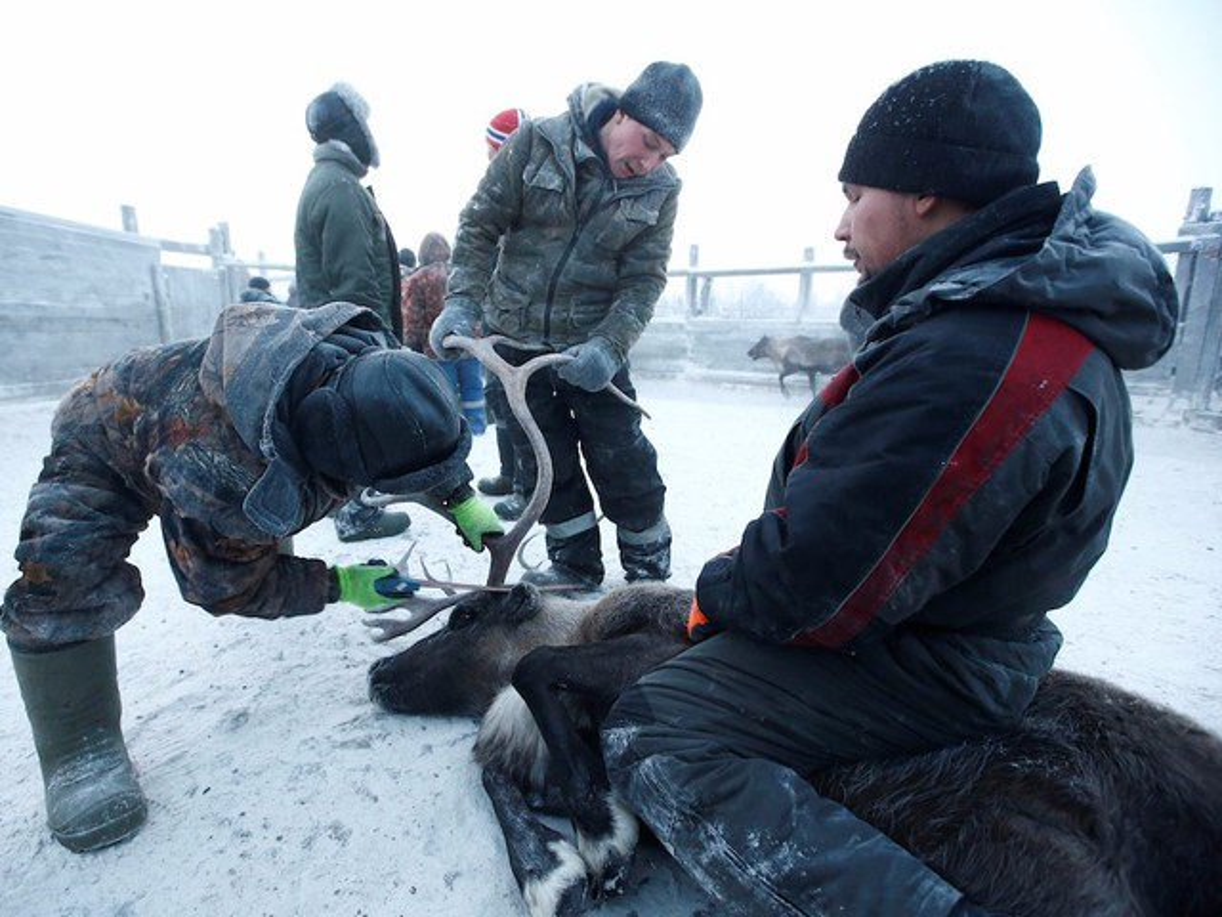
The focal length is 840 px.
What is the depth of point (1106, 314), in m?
1.055
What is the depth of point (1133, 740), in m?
1.268
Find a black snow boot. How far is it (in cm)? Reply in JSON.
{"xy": [81, 744], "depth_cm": 147.9}
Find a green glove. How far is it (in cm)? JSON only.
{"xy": [373, 585], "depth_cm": 179.7}
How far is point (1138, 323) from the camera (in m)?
1.068
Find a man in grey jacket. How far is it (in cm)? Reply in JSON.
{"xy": [583, 298], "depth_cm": 228.7}
